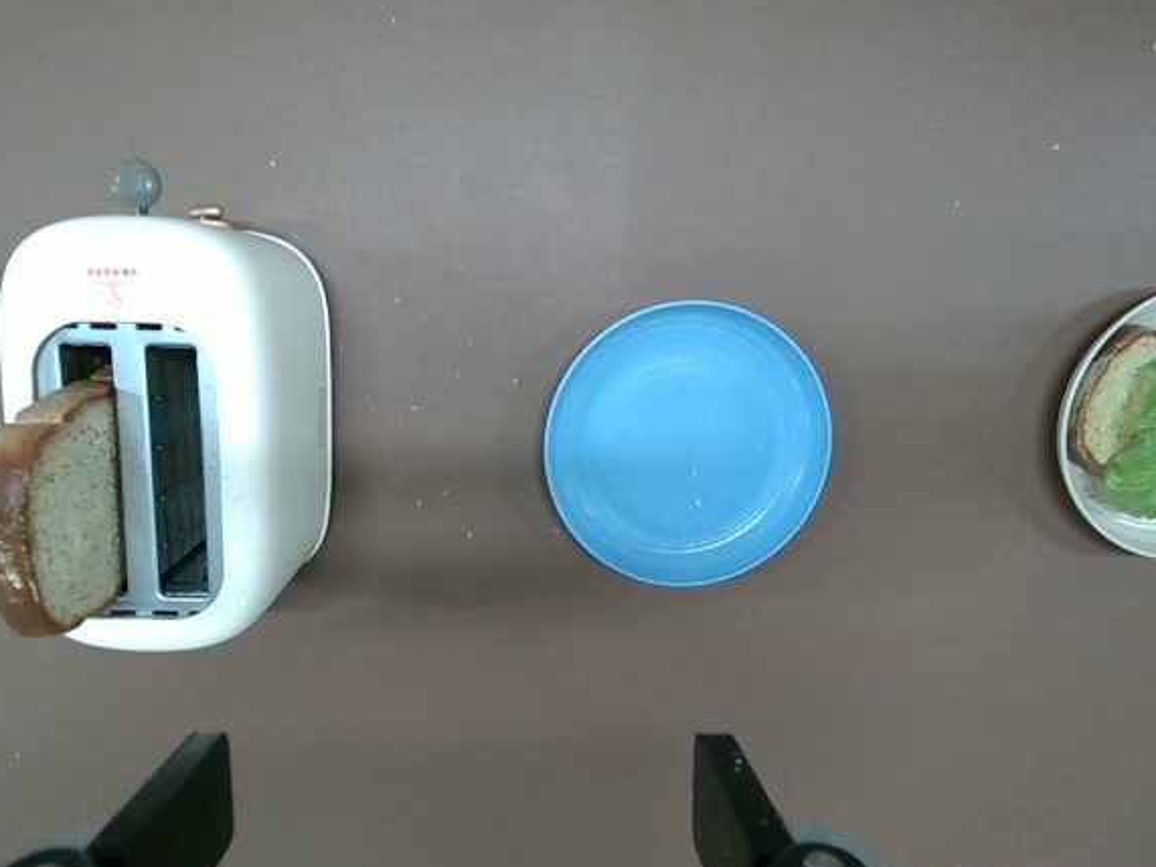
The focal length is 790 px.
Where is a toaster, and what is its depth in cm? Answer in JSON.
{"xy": [205, 310], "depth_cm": 37.7}
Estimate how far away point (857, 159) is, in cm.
52.8
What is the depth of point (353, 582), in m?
0.573
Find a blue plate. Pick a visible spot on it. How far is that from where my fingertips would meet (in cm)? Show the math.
Where the fingertips would meet: at (465, 749), depth ≈ 16.4 cm
Blue plate: at (691, 418), depth ≈ 55.0 cm
Ahead = object depth − fingertip depth = 55.0 − 16.4 = 38.6 cm
Right of the fingertips ≈ 13.4 cm
Down from the fingertips ≈ -8.6 cm
Distance = √(ahead² + right² + down²) = √(38.6² + 13.4² + (-8.6)²) = 41.8 cm
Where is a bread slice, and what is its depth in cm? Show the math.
Pixel: (47, 475)
Edges: (43, 398), (55, 633)
Apparent span = √((55 − 43)² + (633 − 398)²) = 235 px
True span ≈ 10.4 cm
Distance = focal length × true span ÷ apparent span = 790 × 10.4 ÷ 235 = 35.0 cm
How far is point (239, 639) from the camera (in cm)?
57.9
